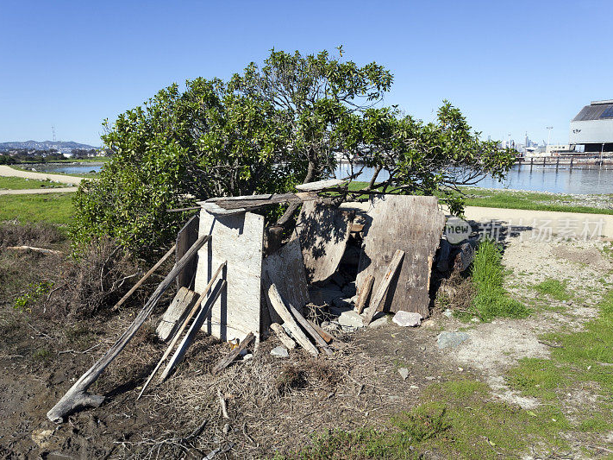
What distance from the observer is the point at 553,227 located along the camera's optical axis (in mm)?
13809

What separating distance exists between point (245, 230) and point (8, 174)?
175 ft

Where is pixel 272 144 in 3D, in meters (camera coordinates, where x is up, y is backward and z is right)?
(1.65, -8.14, -0.65)

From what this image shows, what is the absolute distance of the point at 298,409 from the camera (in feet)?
17.5

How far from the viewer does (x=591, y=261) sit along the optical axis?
1048cm

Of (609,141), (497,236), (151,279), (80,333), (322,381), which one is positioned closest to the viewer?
(322,381)

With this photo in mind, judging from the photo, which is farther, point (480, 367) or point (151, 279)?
point (151, 279)

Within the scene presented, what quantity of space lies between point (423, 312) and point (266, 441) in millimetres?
4390

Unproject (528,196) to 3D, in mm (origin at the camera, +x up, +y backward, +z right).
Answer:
(1829, -23393, 12011)

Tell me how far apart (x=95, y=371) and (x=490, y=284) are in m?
7.70

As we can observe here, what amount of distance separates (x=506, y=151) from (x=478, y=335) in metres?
4.14

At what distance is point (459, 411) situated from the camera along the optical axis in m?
5.23

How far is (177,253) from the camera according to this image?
718 cm

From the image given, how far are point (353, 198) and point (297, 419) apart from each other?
5.51 meters

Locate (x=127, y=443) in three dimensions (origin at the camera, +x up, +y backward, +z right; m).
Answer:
(-2.37, -4.65, -2.00)

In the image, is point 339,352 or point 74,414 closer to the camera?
point 74,414

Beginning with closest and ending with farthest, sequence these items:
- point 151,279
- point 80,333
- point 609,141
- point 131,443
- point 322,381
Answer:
point 131,443 → point 322,381 → point 80,333 → point 151,279 → point 609,141

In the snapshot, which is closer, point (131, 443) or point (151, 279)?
point (131, 443)

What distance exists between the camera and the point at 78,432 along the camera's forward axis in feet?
16.0

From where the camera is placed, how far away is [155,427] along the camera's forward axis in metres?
4.99

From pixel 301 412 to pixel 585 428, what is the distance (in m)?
3.23

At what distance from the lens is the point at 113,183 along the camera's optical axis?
8664 millimetres

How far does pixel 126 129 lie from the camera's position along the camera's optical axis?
28.6ft
